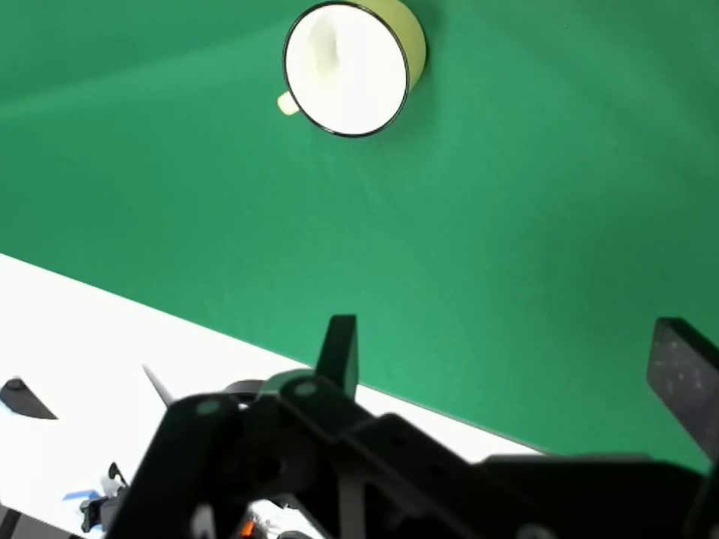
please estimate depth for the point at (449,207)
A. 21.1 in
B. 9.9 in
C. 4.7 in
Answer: A
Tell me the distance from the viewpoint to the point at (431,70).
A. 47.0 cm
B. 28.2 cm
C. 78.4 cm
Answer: A
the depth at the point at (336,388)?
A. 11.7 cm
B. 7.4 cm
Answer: A
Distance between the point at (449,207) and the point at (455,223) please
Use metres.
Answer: 0.018 m
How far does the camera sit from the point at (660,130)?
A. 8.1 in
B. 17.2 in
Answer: B
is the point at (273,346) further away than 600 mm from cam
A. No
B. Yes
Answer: B
